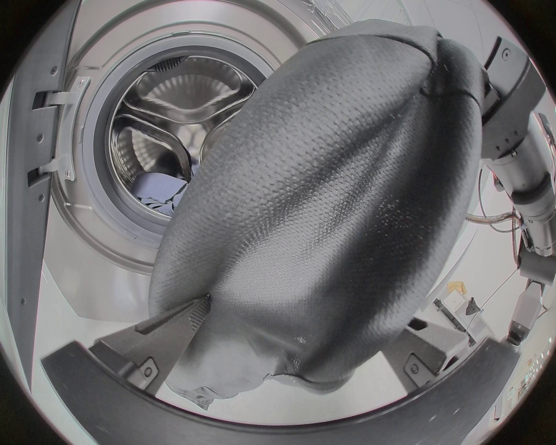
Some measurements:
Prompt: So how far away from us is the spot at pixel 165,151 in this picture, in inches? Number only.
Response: 14.6

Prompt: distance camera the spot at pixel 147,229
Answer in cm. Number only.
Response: 20.0

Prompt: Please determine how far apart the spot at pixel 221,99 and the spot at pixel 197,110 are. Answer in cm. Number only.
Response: 8.1

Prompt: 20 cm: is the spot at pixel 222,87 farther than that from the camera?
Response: yes

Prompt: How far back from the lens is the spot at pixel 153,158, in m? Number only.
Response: 0.361

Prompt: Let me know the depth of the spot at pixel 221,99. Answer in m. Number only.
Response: 0.358

